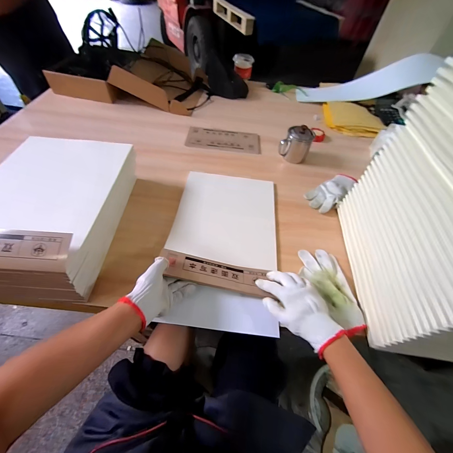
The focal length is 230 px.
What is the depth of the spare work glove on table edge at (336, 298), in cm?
49.3
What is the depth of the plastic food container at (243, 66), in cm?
109.2
